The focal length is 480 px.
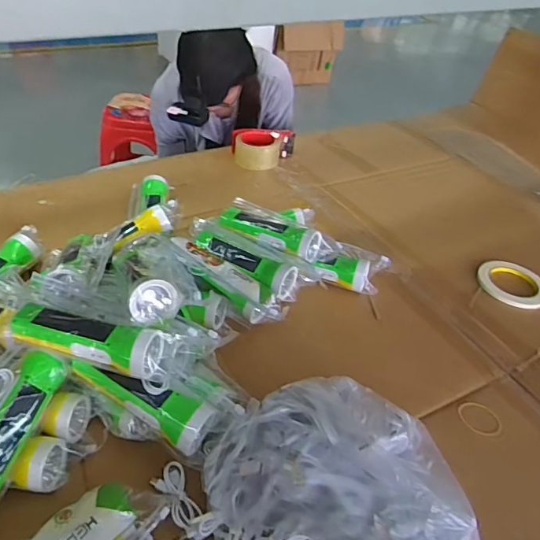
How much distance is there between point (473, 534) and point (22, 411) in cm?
43.2

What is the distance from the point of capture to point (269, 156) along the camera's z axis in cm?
107.9

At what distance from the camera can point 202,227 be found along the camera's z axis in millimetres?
773

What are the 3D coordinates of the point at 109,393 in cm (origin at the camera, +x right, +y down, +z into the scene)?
(-18.3, 13.8, 52.2)

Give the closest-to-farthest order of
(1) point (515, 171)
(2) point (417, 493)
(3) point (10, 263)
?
(2) point (417, 493), (3) point (10, 263), (1) point (515, 171)

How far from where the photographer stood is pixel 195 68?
1.081 metres

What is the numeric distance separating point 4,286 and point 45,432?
0.242 m

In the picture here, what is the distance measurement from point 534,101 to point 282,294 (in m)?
1.185

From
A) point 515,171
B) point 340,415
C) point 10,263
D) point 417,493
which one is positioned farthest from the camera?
point 515,171

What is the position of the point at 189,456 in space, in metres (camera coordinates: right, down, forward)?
(-0.086, 0.192, 0.492)

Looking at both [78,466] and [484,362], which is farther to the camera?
[484,362]

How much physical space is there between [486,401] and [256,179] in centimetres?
62.8

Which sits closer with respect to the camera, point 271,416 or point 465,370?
point 271,416

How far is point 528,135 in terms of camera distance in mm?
1456

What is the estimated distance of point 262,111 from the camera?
1393 millimetres

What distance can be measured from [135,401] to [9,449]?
0.127 m

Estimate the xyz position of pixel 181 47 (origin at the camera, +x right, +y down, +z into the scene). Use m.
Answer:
(-0.214, -0.526, 1.095)

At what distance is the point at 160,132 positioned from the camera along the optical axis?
4.703 feet

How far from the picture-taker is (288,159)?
1158 mm

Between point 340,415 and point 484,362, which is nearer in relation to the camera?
point 340,415

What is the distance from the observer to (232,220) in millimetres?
776

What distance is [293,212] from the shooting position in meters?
0.853

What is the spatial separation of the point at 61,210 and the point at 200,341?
520mm
